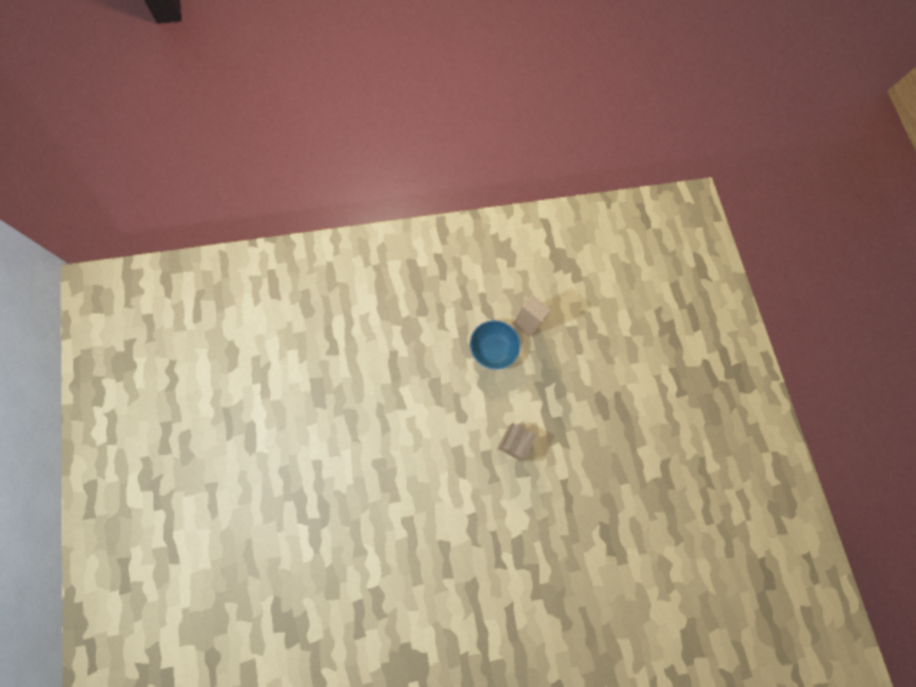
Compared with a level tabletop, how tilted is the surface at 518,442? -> 0 degrees
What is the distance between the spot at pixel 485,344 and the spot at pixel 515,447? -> 18.3 centimetres
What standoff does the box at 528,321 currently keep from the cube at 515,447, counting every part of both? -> 15.7 centimetres
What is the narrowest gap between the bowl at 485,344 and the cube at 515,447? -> 9.0 centimetres
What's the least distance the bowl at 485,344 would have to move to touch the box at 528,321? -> 1.5 centimetres
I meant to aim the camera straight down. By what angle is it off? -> 16 degrees
